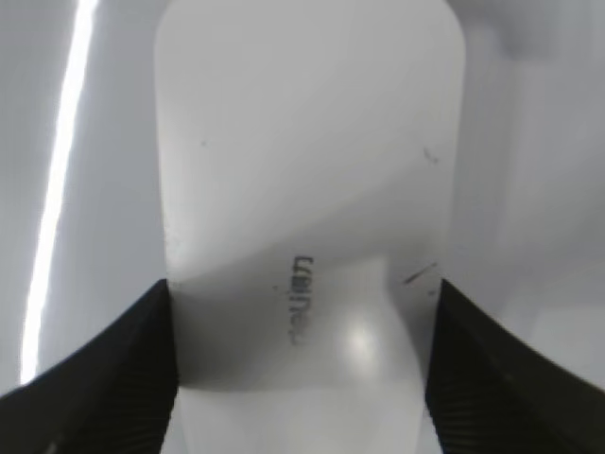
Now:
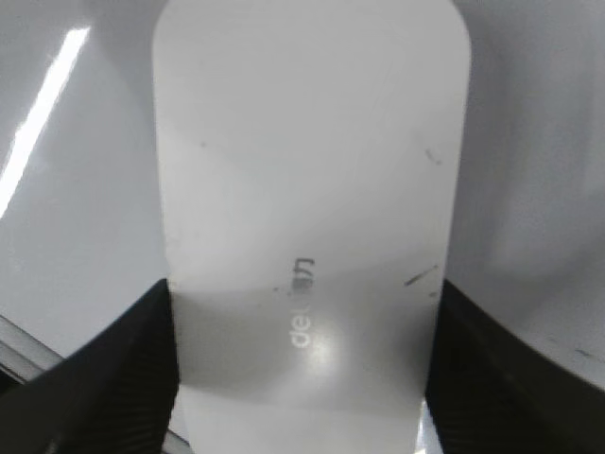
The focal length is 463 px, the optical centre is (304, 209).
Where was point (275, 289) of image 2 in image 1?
moved
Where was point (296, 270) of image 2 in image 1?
moved
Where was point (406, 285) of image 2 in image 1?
moved
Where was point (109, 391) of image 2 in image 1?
on the gripper
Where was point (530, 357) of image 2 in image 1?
on the gripper
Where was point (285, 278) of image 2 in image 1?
moved
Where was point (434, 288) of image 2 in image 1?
moved
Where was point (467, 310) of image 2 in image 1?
on the gripper
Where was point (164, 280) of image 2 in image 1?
on the gripper
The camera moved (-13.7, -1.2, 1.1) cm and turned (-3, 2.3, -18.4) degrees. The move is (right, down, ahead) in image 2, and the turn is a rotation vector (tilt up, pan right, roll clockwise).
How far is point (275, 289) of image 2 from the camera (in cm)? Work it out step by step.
In image 1: it moved, so can't triangulate
Depth ≈ 10.0 cm
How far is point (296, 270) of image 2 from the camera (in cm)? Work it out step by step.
In image 1: it moved, so can't triangulate
Depth ≈ 9.8 cm
